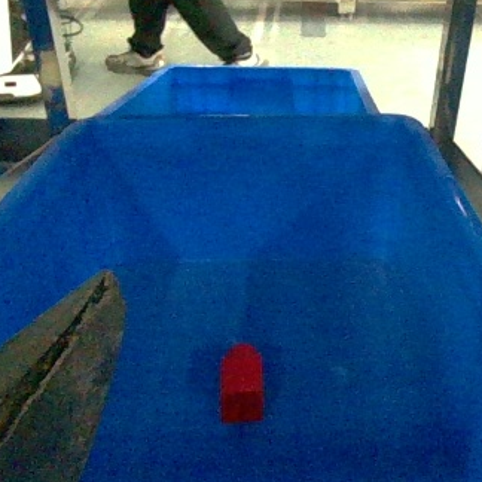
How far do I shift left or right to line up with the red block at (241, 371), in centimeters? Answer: left by 6.3 centimeters
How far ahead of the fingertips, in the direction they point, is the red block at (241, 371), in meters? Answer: 0.238 meters
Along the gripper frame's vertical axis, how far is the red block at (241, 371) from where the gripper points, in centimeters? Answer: down by 29.0 centimeters
